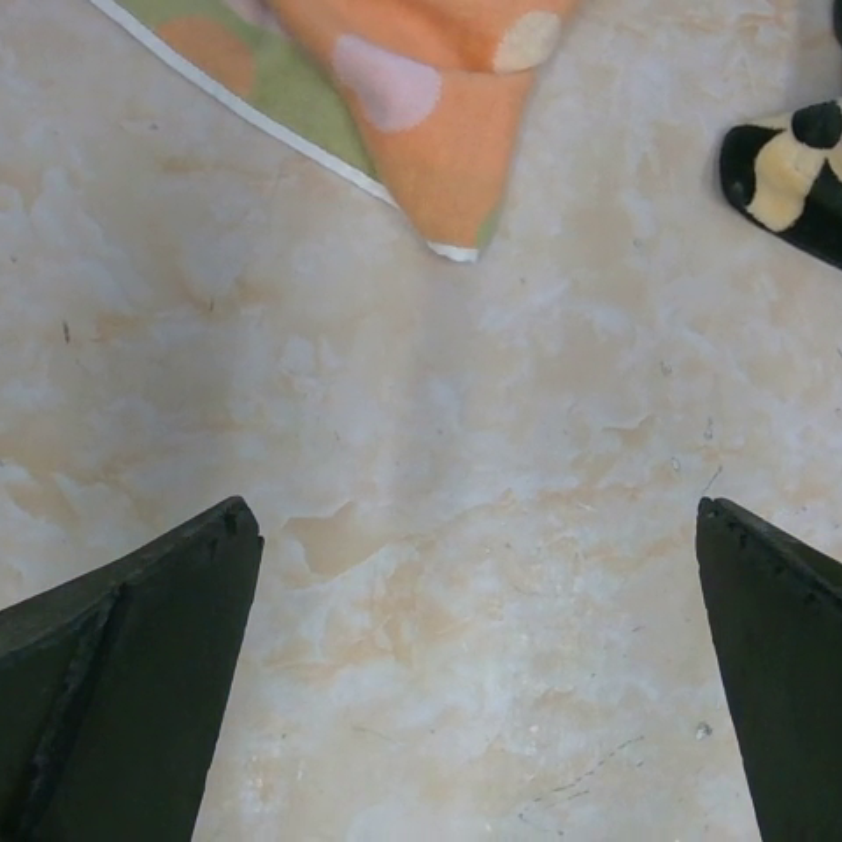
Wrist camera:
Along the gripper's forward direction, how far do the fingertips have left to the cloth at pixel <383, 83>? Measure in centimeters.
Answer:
21.7 cm
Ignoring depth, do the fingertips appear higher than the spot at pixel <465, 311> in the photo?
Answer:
no
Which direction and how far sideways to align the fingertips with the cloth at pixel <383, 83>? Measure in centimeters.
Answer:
3.7 cm to the left
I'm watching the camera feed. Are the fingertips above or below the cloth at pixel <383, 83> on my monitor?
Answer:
below
